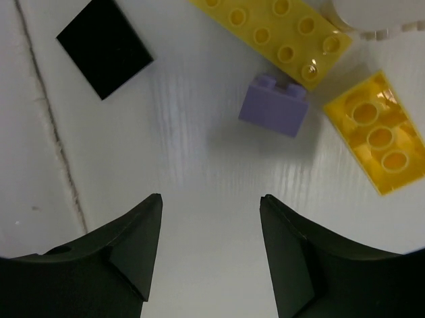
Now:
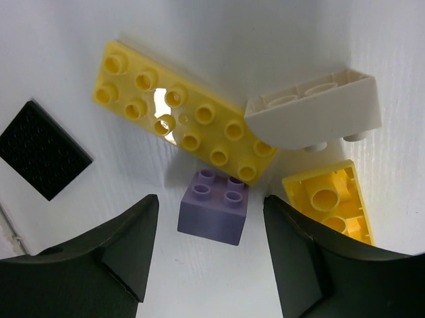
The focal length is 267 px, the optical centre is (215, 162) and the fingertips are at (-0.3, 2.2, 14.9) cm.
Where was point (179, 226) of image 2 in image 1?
[241, 112]
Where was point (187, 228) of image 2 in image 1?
[250, 114]
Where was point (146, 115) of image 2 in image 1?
[224, 4]
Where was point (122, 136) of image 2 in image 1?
[190, 32]
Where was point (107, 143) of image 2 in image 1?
[173, 40]
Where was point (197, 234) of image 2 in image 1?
[257, 122]
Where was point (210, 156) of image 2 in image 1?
[278, 52]
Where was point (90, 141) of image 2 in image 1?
[156, 37]
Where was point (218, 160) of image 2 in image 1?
[285, 57]
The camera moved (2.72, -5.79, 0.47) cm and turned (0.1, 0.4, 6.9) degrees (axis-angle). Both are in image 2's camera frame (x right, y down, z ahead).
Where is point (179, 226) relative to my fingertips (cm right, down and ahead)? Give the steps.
Match in image 1: (241, 112)
Lens distortion: small
Corrected for the turn = (241, 112) rotated by (-0.1, -0.4, -6.9) degrees = (233, 110)
Parallax in y = 110 − 226 = -116 px
Pixels from centre = 110 − 162 = -52 px
Depth = (focal length × move down − pixels from centre × move ahead) ÷ parallax = (267 × (-5.79) − (-52) × 0.47) ÷ (-116) = (-1545.93 − (-24.44)) ÷ (-116) = -1521.49 ÷ (-116) = 13.1 cm
Right of the camera = (x − centre x) × depth ÷ focal length = (179 − 215) × 13.1 ÷ 267 = -1.8 cm
Down from the camera = (y − centre y) × depth ÷ focal length = (226 − 162) × 13.1 ÷ 267 = 3.1 cm
From the fingertips = (right, down, depth) − fingertips = (-1.8, 3.1, 13.1) − (-0.3, 2.2, 14.9) = (-1.5, 0.9, -1.8) cm
Between the fingers? yes
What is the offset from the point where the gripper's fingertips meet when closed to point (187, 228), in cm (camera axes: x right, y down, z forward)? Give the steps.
Match in image 1: (250, 114)
Lens distortion: small
Corrected for the turn = (250, 114) rotated by (-0.1, -0.4, -6.9) degrees = (242, 111)
Parallax in y = 111 − 228 = -117 px
Pixels from centre = 111 − 162 = -51 px
Depth = (focal length × move down − pixels from centre × move ahead) ÷ parallax = (267 × (-5.79) − (-51) × 0.47) ÷ (-117) = (-1545.93 − (-23.97)) ÷ (-117) = -1521.96 ÷ (-117) = 13.0 cm
Right of the camera = (x − centre x) × depth ÷ focal length = (187 − 215) × 13.0 ÷ 267 = -1.4 cm
Down from the camera = (y − centre y) × depth ÷ focal length = (228 − 162) × 13.0 ÷ 267 = 3.2 cm
From the fingertips = (right, down, depth) − fingertips = (-1.4, 3.2, 13.0) − (-0.3, 2.2, 14.9) = (-1.1, 1.0, -1.9) cm
Between the fingers? yes
